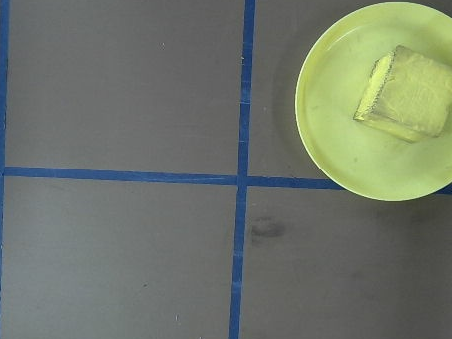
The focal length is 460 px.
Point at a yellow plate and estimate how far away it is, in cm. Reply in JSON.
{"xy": [334, 121], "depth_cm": 44.8}
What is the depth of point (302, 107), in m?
0.44
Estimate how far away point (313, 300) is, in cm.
46.0
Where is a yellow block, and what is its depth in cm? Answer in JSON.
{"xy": [410, 91], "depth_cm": 38.3}
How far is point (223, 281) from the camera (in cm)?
46.2
